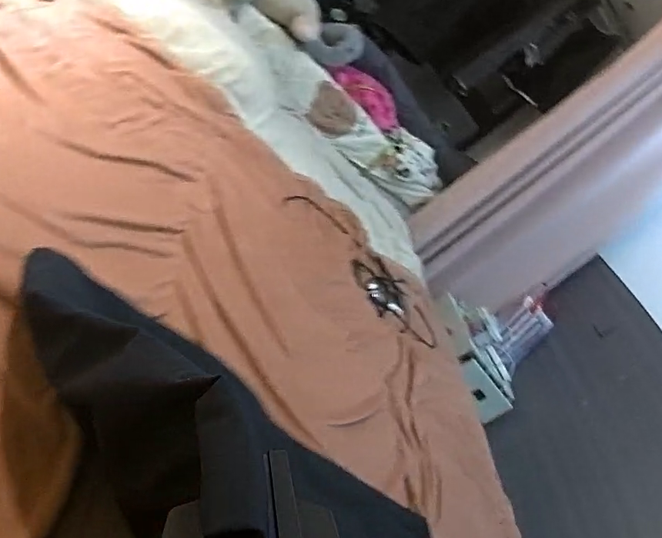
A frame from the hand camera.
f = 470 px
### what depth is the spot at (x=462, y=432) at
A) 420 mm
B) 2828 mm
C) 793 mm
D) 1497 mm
C)

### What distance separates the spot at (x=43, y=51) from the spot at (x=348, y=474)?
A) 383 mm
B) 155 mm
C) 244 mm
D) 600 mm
D)

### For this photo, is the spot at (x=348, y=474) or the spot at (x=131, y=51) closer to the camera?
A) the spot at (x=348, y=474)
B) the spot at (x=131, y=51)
A)

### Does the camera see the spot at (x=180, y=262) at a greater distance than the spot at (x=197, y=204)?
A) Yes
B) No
B)

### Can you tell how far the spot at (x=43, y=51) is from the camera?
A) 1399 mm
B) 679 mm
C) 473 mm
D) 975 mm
C)

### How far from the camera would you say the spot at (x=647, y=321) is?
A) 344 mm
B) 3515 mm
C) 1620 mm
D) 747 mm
C)

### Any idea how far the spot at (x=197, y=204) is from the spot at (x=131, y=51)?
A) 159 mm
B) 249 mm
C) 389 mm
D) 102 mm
C)

